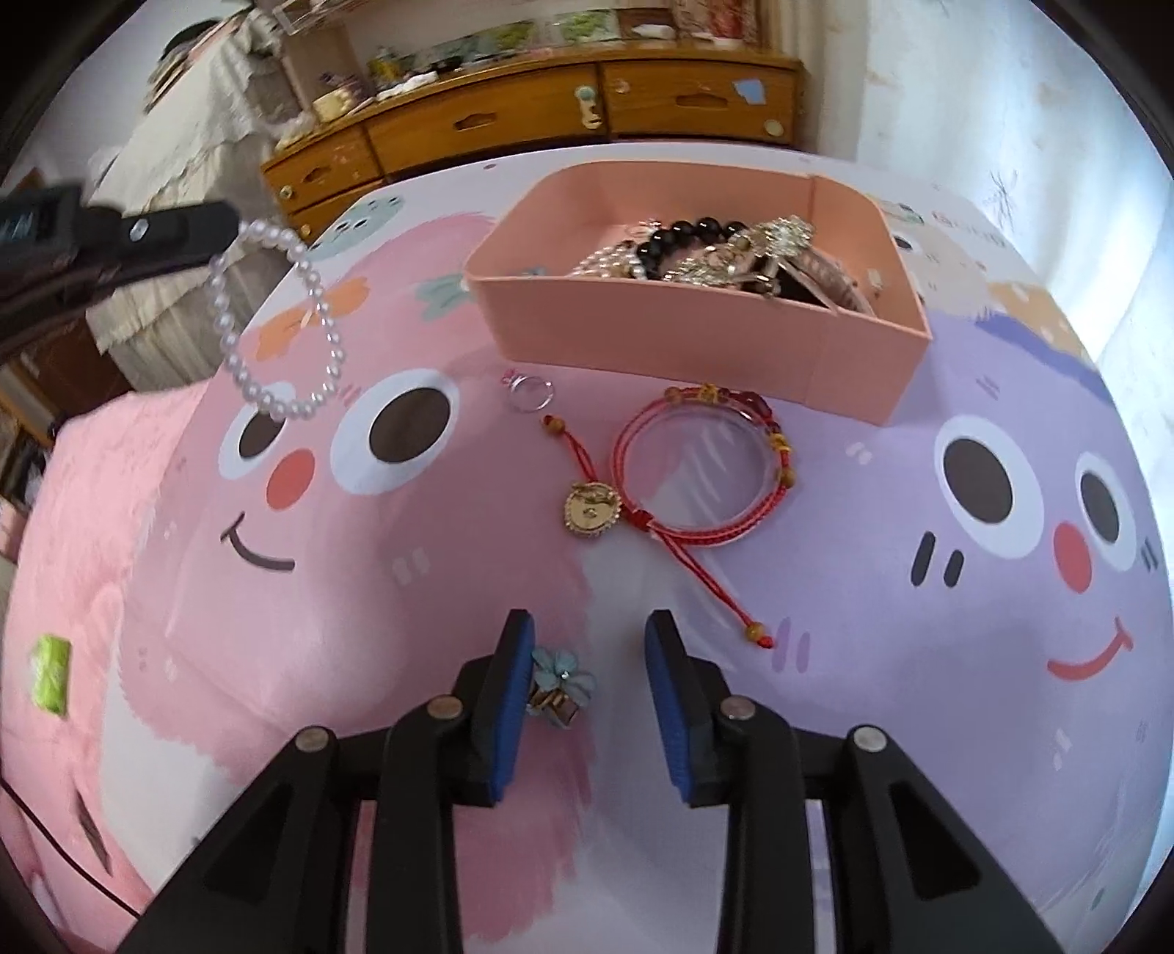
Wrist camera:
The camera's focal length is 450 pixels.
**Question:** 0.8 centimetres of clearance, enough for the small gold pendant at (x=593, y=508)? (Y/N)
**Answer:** N

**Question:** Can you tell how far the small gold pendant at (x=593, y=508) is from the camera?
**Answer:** 14.7 centimetres

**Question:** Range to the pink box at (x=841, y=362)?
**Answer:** 13.3 centimetres

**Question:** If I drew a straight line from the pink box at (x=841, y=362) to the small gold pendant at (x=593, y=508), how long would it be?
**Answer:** 10.1 centimetres

